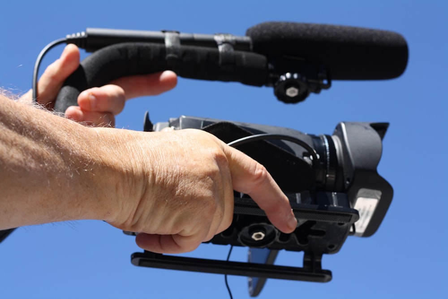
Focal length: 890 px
1. What's the distance to the camera body from the camera position?
Options: 223 cm | 70 cm | 152 cm | 103 cm
70 cm
2. please estimate depth for the camera handle bar at pixel (237,268)
Options: 73 cm | 340 cm | 157 cm
73 cm
3. is the microphone foam windscreen further away than 48 cm from cam
Options: No | Yes
Yes
4. How far away from the viewer does the foam handle grip sit?
Options: 82 cm | 144 cm | 26 cm | 46 cm
82 cm
5. From the camera, how far is the surface at (10,107)?
Options: 55 cm | 27 cm
55 cm
6. which is nearer, the surface at (266,65) or the surface at (170,143)
Options: the surface at (266,65) | the surface at (170,143)
the surface at (170,143)
